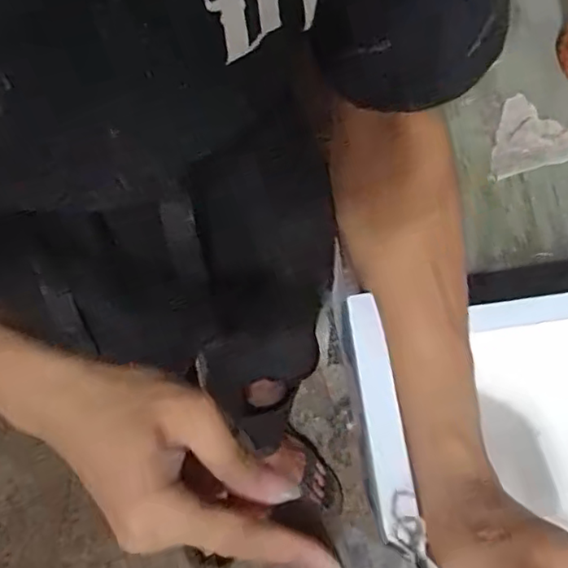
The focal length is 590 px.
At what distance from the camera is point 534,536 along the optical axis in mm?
235

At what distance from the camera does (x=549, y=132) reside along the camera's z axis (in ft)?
1.737

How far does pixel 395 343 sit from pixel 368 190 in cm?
8.6

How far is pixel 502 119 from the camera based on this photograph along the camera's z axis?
538 mm

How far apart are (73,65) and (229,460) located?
203 millimetres

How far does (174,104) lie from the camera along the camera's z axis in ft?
1.072

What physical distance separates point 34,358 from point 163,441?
0.074m

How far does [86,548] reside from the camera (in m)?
1.178

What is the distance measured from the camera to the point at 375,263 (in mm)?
316

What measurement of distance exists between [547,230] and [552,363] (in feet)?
0.367

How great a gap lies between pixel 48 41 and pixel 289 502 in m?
0.243

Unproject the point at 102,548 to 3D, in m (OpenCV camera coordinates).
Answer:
(-0.350, 0.523, 1.175)

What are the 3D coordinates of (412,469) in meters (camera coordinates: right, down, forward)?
(0.064, 0.091, 0.277)

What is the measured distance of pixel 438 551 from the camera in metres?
0.249

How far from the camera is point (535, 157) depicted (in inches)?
20.31

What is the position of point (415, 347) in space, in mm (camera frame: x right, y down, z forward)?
(68, 33, 292)

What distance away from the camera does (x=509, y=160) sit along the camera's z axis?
1.700 feet
